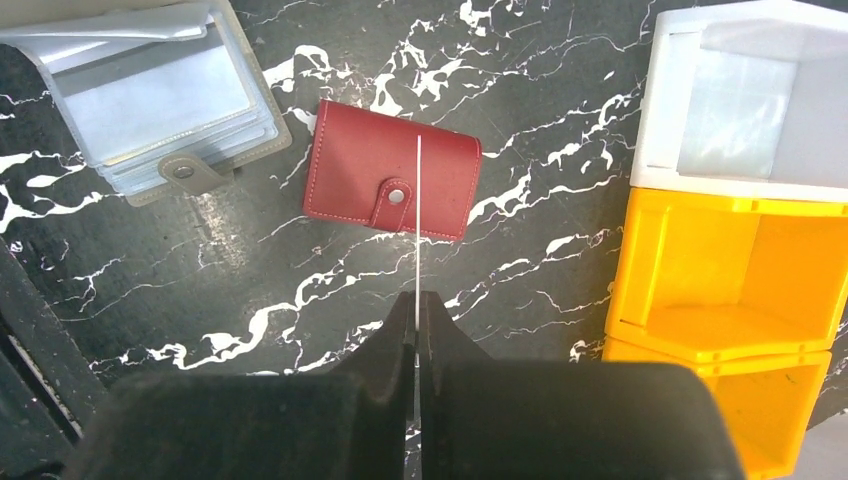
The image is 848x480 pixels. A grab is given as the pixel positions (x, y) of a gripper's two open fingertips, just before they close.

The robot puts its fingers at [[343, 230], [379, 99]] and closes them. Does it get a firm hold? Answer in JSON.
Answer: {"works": true}

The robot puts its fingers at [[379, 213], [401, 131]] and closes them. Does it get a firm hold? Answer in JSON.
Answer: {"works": false, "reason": "too_narrow"}

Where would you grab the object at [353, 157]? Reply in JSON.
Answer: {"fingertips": [[376, 238], [404, 104]]}

